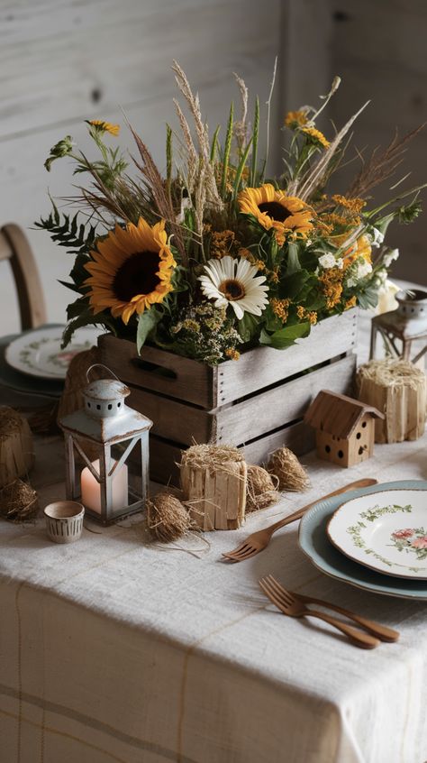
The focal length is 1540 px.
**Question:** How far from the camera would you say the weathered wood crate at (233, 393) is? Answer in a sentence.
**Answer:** The range from the camera to the weathered wood crate at (233, 393) is 1.76 m.

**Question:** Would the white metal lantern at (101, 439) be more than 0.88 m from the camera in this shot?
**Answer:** Yes.

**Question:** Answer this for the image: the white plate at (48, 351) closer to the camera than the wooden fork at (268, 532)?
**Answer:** No.

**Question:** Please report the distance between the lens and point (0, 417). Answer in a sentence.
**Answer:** Seen from the camera, point (0, 417) lies at a depth of 1.80 m.

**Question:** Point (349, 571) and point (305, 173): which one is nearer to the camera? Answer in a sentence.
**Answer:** In this photo, of point (349, 571) and point (305, 173), the one closer to the camera is point (349, 571).

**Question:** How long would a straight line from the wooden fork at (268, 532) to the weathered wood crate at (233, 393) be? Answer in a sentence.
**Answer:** The wooden fork at (268, 532) and the weathered wood crate at (233, 393) sit about 0.18 m from each other.

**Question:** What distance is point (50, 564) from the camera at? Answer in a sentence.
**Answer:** From the viewpoint of this photo, point (50, 564) is 1.63 m away.

